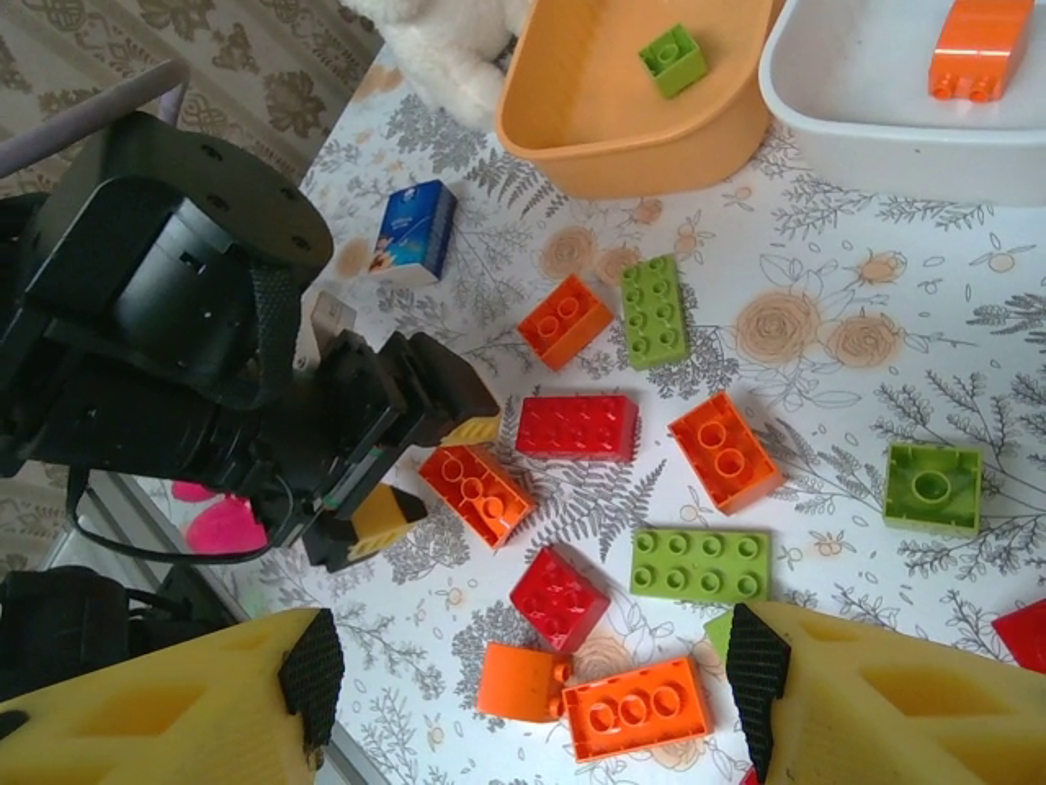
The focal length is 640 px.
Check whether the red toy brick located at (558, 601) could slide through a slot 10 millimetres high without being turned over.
No.
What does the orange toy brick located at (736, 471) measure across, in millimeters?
31 millimetres.
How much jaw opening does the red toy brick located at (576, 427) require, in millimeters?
33 millimetres.
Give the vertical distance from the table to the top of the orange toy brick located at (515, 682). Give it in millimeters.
31 millimetres.
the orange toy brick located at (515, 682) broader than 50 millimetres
No.
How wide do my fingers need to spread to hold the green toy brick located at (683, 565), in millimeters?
31 millimetres.
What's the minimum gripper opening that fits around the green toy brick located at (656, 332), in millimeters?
30 millimetres.
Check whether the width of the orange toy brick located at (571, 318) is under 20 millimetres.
No.
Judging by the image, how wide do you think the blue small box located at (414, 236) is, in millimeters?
52 millimetres.
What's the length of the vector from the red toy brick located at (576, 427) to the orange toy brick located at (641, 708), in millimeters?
137 millimetres.
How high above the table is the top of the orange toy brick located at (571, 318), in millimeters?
23 millimetres.
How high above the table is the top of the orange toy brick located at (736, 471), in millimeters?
23 millimetres.
